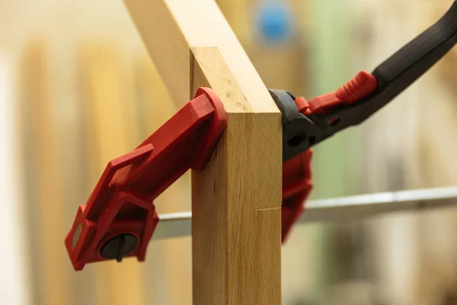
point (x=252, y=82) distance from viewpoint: 16.3 in
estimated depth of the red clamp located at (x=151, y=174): 16.1 in
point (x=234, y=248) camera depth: 15.3 in
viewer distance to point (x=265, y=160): 15.4 in
